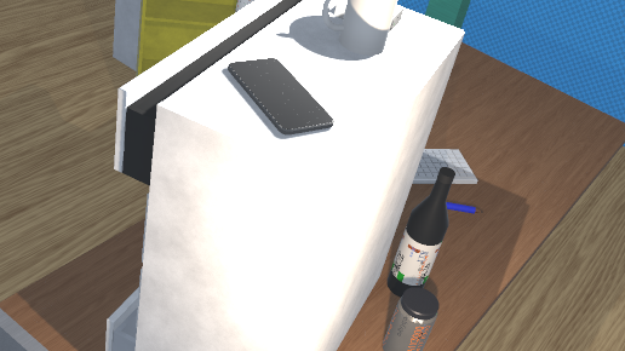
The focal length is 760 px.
Prompt: Need to know if the bottle seen at (422,237) is further from the camera than the phone seen at (280,96).
Response: Yes

Prompt: Need to know if point (141,102) is further from the camera than point (430,105).
Response: No

Prompt: Need to know if point (617,127) is further from the camera than the mug seen at (365,12).
Response: Yes

